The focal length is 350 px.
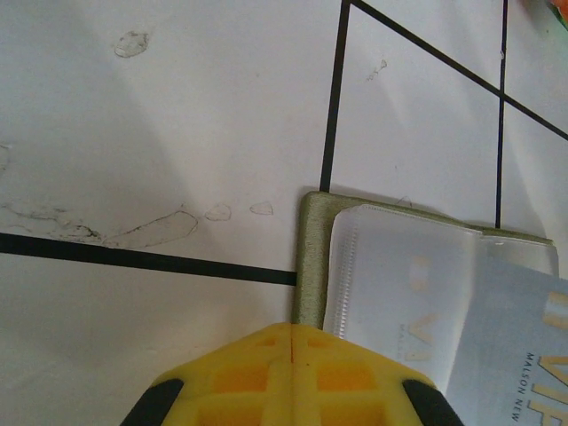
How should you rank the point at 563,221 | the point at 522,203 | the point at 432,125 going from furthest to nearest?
the point at 563,221, the point at 522,203, the point at 432,125

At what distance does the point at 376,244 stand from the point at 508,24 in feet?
0.507

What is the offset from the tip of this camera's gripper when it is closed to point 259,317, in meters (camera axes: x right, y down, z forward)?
(-0.008, -0.006, 0.004)

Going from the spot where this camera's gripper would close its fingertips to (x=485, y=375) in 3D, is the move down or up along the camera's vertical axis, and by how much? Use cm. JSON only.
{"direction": "down", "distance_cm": 2.3}

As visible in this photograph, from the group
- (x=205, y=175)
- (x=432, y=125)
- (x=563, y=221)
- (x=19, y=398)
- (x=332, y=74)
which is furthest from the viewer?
(x=563, y=221)

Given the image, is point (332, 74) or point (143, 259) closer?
point (143, 259)

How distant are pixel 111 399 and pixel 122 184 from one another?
0.160ft

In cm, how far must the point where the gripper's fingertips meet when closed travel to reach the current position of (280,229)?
3.1

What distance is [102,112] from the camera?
0.081 metres

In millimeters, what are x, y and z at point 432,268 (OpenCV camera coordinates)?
(50, 18, 117)

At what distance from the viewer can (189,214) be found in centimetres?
9.0

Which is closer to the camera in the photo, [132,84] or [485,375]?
[132,84]

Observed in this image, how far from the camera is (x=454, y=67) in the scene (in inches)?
6.00

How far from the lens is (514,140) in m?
0.173

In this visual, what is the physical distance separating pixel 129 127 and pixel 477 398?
0.467 ft

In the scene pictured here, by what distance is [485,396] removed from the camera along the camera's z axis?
12.3cm

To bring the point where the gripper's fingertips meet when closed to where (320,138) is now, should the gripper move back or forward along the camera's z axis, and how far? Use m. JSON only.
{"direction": "forward", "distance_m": 0.019}

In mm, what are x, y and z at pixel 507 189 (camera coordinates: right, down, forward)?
(108, -12, 167)

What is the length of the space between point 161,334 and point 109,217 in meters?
0.030

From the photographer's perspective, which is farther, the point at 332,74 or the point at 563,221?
the point at 563,221

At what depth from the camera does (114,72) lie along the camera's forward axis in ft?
0.272

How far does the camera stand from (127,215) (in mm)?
82

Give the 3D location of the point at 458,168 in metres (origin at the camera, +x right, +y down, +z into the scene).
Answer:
(0.075, -0.020, 0.148)

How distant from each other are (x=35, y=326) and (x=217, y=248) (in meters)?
0.042

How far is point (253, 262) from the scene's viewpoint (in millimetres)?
98

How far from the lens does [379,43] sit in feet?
0.424
